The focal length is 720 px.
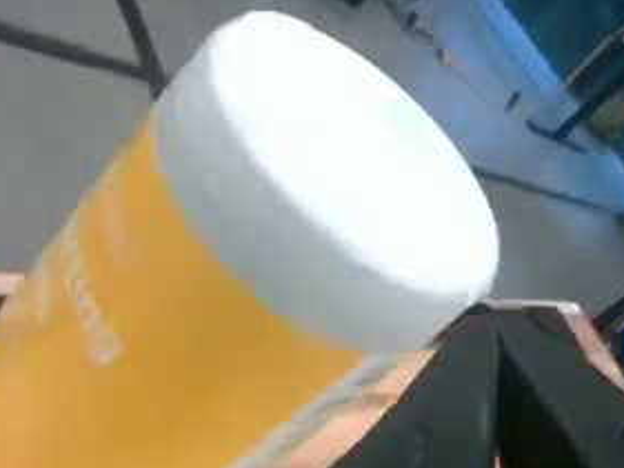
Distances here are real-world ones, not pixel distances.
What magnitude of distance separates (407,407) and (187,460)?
15.8 cm

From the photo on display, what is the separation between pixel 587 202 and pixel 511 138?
60.0cm

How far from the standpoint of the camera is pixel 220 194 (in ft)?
0.579

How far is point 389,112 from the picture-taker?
0.752 feet

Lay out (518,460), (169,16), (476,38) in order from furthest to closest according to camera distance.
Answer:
(476,38) > (169,16) > (518,460)

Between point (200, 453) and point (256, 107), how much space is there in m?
0.101

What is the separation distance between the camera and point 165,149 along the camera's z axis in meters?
0.190

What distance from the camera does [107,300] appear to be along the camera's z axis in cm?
20.5

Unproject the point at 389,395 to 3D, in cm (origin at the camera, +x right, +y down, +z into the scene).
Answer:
(5.5, 11.2, 49.6)

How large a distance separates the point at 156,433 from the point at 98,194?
0.070 metres

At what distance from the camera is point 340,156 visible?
19.2 cm

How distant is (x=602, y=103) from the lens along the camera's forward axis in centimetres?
418.0

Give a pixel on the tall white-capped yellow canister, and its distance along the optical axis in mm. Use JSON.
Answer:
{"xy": [245, 318], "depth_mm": 186}

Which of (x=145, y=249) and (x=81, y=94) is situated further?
(x=81, y=94)

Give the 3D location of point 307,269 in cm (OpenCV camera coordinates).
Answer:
(0.0, 0.8, 17.4)

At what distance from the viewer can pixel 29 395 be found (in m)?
0.232

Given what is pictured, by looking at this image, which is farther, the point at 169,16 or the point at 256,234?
the point at 169,16

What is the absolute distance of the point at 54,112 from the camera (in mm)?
1790
